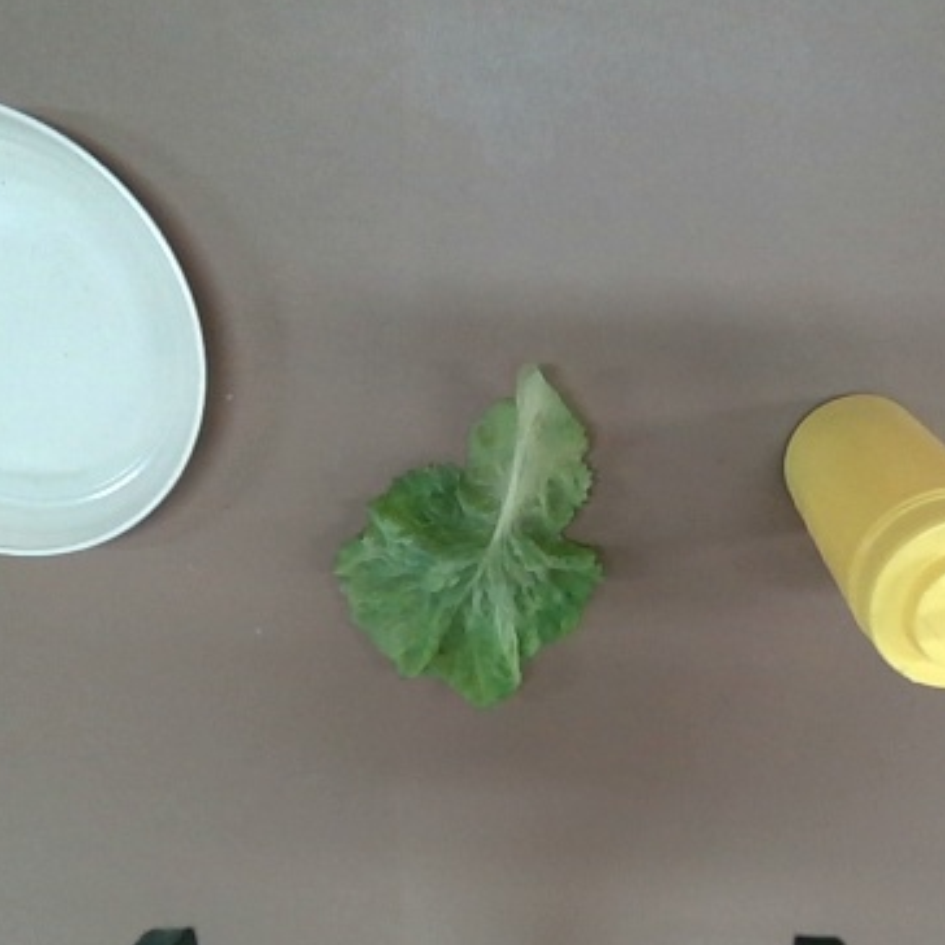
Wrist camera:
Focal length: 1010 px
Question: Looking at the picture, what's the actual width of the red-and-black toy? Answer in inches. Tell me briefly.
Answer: I can't see the red-and-black toy here.

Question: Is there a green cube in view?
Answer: No

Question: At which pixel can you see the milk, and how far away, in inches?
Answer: No milk in view, so I can't say.

